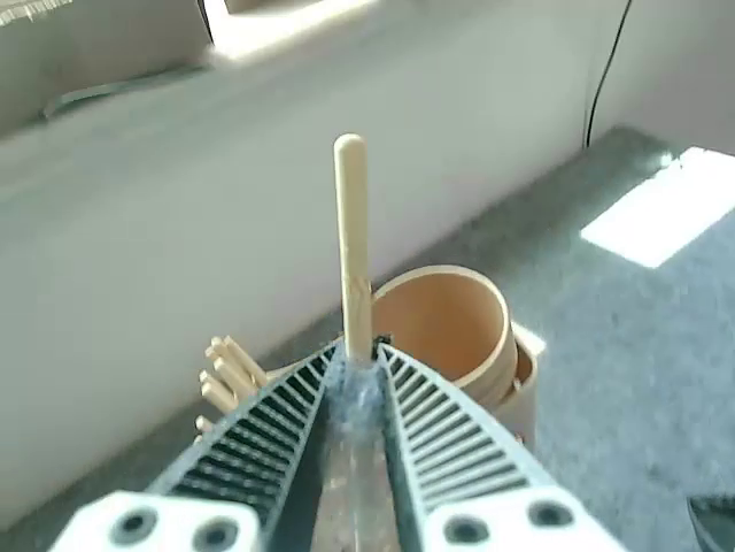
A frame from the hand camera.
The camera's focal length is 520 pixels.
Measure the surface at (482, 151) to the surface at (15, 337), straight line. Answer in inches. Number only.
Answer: 18.7
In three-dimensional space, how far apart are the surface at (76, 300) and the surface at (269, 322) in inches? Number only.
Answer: 6.8
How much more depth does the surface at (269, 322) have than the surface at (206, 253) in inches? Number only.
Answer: 2.8
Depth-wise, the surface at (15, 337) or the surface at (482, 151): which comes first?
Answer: surface at (15, 337)
